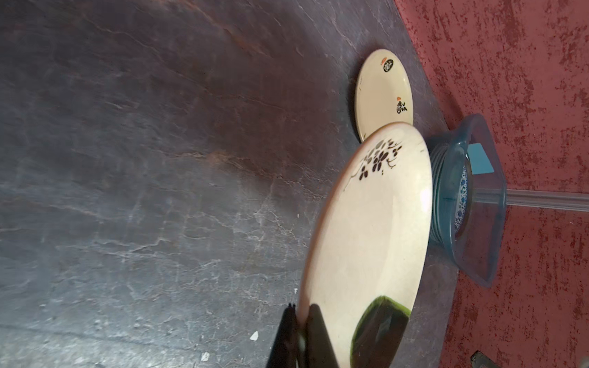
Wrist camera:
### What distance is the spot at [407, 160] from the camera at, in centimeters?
15.3 cm

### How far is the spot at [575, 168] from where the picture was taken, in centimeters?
51.5 cm

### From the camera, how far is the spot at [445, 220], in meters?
0.346 m

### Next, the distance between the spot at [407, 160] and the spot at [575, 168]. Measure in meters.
0.674 m

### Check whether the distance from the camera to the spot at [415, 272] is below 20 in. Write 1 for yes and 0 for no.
1

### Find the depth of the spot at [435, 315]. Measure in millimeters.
546 mm

